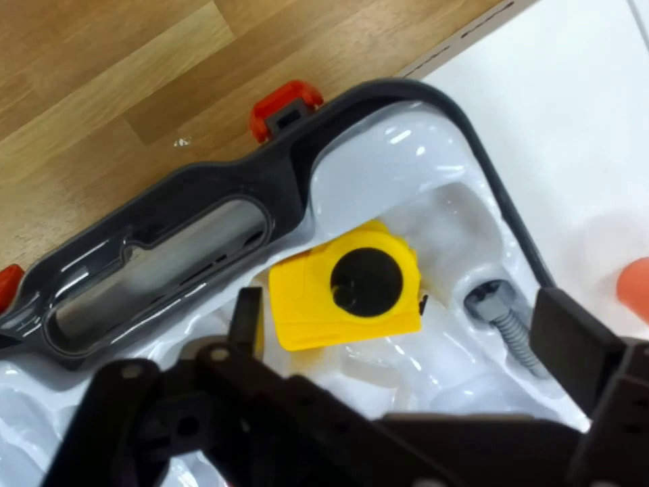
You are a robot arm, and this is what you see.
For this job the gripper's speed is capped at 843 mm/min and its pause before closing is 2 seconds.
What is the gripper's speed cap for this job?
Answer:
843 mm/min
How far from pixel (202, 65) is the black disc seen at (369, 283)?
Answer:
~19.4 cm
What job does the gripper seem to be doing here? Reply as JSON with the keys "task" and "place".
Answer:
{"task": "picking up or placing a yellow toy", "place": "a moulded case"}
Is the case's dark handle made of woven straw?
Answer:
No, it looks like smooth plastic
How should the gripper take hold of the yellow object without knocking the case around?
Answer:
Grip its sides gently, then lift straight up
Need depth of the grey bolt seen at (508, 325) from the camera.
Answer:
I'd say 21.1 cm.
